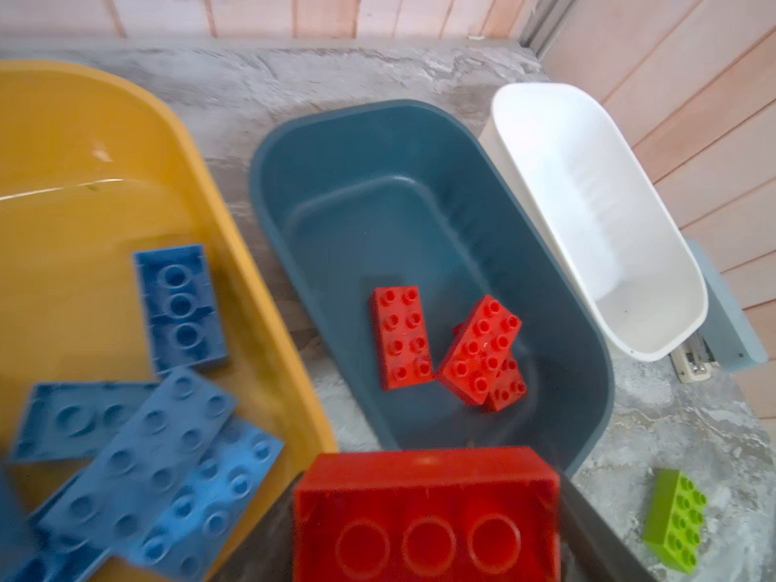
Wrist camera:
Operator: Which way, left or right in the image, would the blue brick at pixel 176,287 be shoved if the green lego at pixel 674,520 were pushed straight into it?
A: right
B: left
Robot: B
Operator: Applying a synthetic depth-of-field filter focused right near the lens, which would lose more detail, the green lego at pixel 674,520 or the blue brick at pixel 176,287?
A: the green lego
B: the blue brick
Robot: A
Operator: If a hand at the photo's centre reaches for the yellow tub at pixel 92,185, does it go left or right?
A: left
B: right
Robot: A
Operator: If someone meant to list the blue brick at pixel 176,287 and the green lego at pixel 674,520 from left to right but mistakenly went right to left, which would they name first, the green lego at pixel 674,520 or the blue brick at pixel 176,287?
A: the green lego
B: the blue brick
Robot: A
